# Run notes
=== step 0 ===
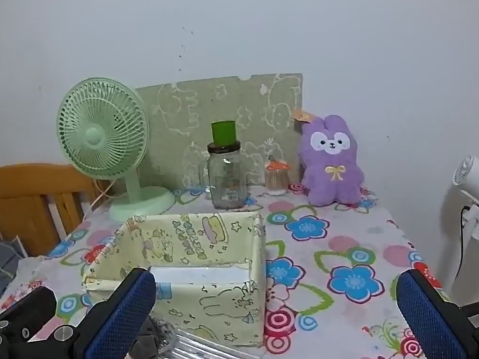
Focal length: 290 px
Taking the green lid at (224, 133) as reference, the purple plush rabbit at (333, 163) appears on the right side in the photo.
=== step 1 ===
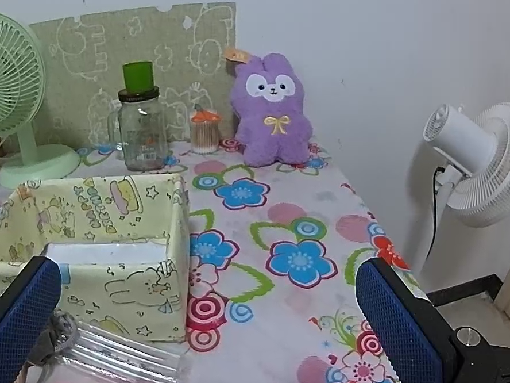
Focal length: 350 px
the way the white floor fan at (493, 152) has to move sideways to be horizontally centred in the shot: left.
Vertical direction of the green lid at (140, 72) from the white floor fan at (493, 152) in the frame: up
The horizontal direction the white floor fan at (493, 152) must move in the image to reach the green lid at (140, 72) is left.
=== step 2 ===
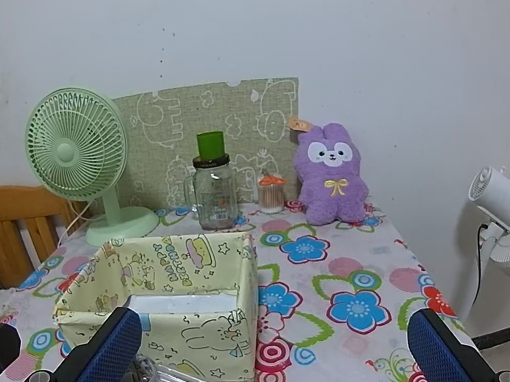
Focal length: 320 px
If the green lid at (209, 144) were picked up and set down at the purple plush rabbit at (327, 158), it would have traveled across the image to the right.
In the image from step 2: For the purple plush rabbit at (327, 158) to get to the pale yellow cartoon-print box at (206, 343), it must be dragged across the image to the left.
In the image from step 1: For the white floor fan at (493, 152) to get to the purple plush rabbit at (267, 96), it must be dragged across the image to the left.
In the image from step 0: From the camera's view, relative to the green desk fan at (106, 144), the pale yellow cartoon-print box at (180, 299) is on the right.
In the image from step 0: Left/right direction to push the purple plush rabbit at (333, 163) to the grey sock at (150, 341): left.
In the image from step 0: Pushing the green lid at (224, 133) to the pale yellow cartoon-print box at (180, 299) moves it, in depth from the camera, closer
